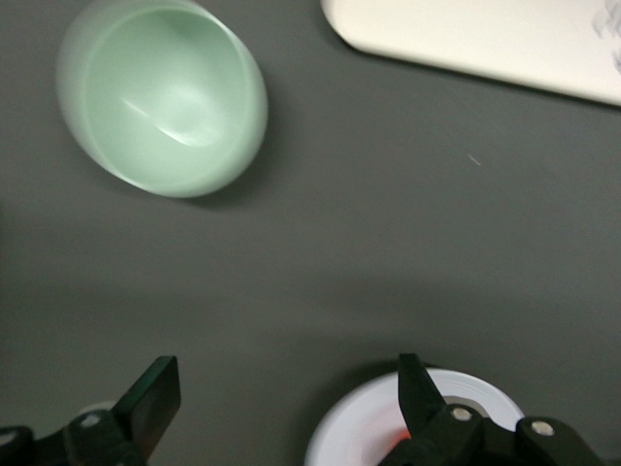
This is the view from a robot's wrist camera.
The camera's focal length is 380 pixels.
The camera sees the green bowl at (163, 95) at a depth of 312 mm.
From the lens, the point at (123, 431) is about 110 mm away.
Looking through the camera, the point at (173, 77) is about 311 mm away.
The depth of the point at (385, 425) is 372 mm.
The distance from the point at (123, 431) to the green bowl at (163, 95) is 277 mm.
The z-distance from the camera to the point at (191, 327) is 359 mm.
